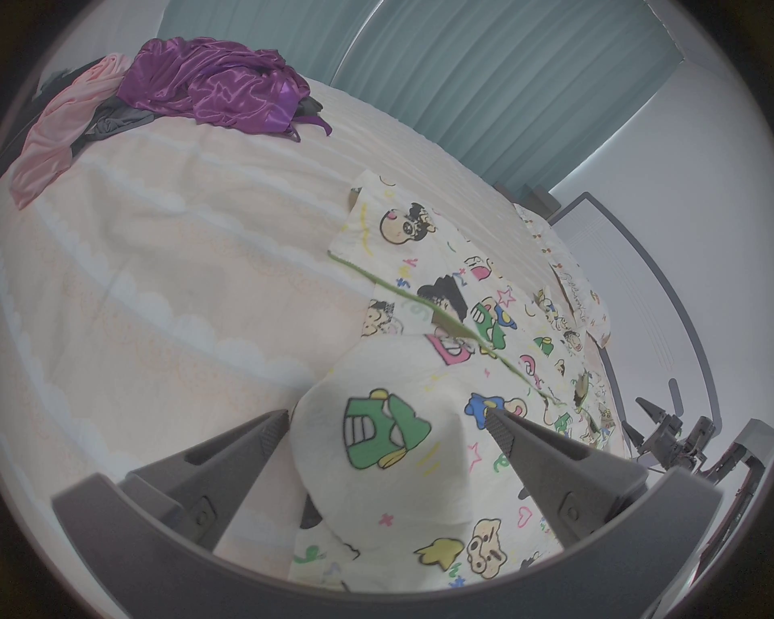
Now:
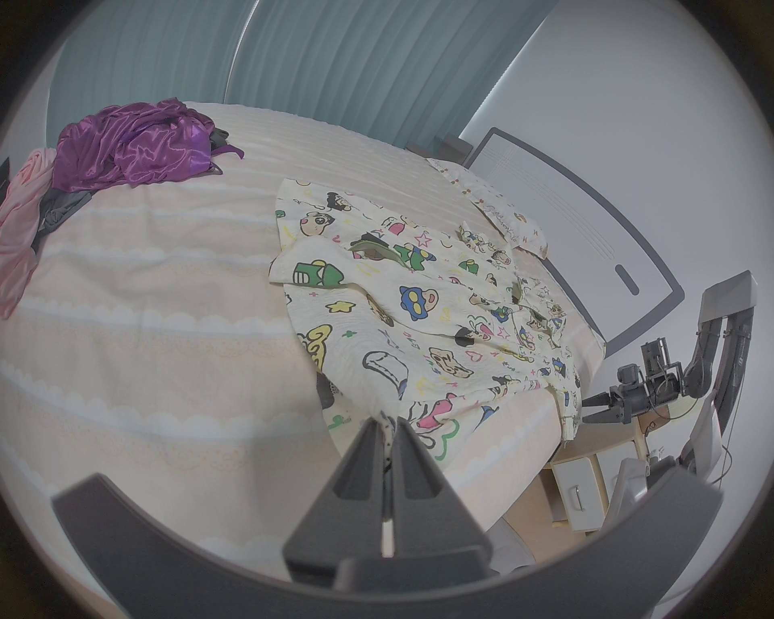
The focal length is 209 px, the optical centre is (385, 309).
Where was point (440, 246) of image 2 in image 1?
[523, 311]
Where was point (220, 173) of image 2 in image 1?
[297, 141]
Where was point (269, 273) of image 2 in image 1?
[301, 281]
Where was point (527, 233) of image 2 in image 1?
[597, 315]
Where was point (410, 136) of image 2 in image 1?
[501, 176]
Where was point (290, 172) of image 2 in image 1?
[375, 166]
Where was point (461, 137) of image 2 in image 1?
[551, 192]
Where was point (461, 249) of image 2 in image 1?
[541, 321]
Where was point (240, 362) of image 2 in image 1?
[206, 407]
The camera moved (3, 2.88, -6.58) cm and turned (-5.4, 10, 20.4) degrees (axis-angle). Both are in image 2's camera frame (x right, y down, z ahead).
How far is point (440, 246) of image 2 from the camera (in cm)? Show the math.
Match in image 1: (523, 311)
Lens distortion: too large to triangulate
Depth: about 34.5 cm
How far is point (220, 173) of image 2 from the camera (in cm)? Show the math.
Match in image 1: (297, 141)
Lens distortion: too large to triangulate
Depth: about 24.4 cm
